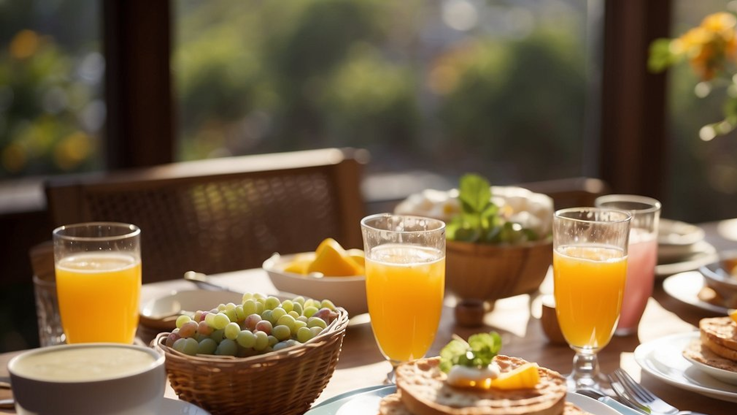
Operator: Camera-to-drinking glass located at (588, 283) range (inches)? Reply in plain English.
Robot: Its depth is about 47.8 inches.
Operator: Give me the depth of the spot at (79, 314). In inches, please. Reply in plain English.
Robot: Around 48.5 inches.
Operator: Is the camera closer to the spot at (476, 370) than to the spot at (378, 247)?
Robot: Yes.
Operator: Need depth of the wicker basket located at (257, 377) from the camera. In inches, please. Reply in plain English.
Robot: It's roughly 42.0 inches from the lens.
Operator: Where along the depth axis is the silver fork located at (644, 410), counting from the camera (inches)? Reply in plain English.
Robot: Approximately 44.9 inches.
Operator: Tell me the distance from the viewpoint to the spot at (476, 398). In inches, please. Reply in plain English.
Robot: The camera is 39.2 inches from the spot at (476, 398).
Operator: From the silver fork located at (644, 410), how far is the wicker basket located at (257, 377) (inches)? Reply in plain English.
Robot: About 12.1 inches.
